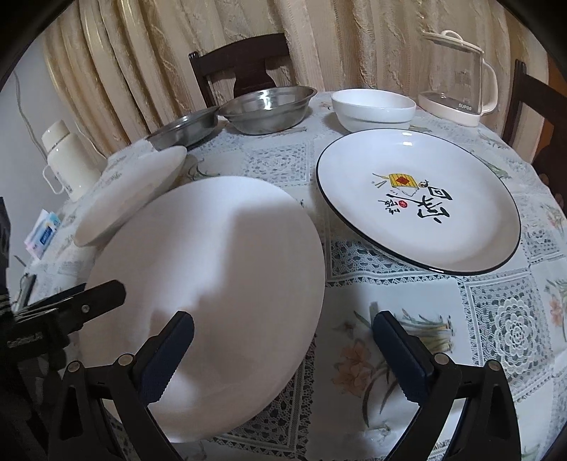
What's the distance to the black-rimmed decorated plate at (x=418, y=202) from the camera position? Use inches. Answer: It's about 6.1 inches away.
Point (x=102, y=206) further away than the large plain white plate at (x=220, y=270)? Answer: yes
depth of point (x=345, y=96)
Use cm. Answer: About 24.4 centimetres.
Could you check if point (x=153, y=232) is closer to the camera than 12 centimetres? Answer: no
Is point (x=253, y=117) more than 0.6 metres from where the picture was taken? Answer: no
